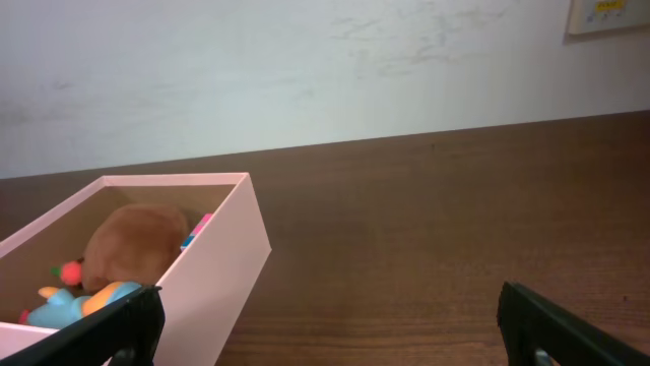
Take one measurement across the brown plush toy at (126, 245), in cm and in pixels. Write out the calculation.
True size: about 9.8 cm
Opposite edges: (85, 252), (186, 237)
Size in the image = sqrt((186 - 85)^2 + (252 - 237)^2) = 102 px
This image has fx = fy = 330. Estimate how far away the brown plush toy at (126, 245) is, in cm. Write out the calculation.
Depth = focal length * true size / size in the image = 330 * 9.8 / 102 = 31.7 cm
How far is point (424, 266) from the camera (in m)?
0.33
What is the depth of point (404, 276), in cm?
31.8
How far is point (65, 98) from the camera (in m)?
0.62
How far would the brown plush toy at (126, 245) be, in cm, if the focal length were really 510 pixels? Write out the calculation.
Depth = focal length * true size / size in the image = 510 * 9.8 / 102 = 49.0 cm
